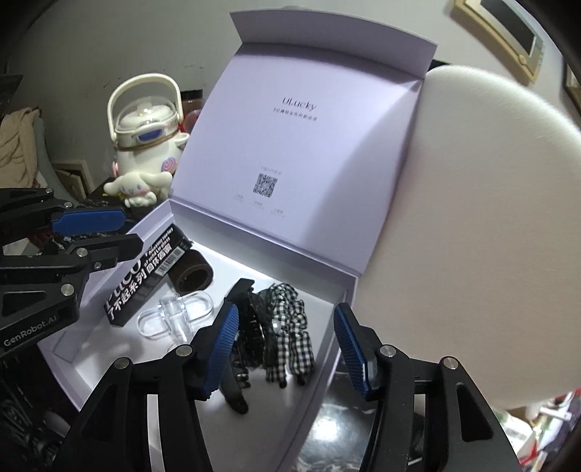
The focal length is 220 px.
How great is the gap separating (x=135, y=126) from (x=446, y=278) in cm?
30.4

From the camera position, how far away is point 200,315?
0.654 ft

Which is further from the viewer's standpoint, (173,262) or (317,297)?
(317,297)

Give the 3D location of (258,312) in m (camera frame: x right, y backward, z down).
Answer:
(-0.022, -0.166, 0.050)

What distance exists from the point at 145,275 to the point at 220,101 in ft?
0.651

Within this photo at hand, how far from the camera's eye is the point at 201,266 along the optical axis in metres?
0.196

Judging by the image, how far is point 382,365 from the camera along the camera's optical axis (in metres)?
0.068

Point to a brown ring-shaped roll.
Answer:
[191, 272]

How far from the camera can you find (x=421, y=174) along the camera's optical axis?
134mm

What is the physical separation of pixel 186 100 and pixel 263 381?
47.2cm

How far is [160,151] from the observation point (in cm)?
20.2

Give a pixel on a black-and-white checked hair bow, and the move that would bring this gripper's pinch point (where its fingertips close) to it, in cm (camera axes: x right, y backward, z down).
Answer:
(291, 327), offset (0.3, -5.4, 3.1)

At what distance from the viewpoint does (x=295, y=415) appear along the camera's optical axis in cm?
14.7

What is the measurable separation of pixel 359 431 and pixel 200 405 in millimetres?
143

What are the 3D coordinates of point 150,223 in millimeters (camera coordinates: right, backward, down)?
(-148, -211, -27)

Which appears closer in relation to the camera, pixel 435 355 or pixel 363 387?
pixel 363 387

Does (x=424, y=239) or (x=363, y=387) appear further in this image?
(x=424, y=239)

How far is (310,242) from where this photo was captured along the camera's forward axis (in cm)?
19.7

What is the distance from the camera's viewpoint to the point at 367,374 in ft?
0.213
